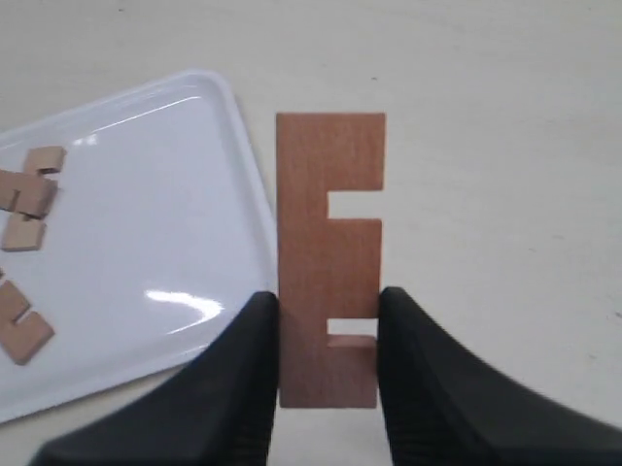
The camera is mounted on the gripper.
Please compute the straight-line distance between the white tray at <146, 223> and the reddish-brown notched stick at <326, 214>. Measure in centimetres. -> Roughly 21.7 centimetres
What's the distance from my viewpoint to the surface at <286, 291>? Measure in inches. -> Roughly 4.6 inches
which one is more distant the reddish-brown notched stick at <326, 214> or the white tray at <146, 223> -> The white tray
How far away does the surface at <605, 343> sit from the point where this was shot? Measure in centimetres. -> Roughly 23.2 centimetres
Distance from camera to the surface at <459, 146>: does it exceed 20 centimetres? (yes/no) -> Yes
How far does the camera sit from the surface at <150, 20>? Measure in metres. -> Roughly 0.388 metres
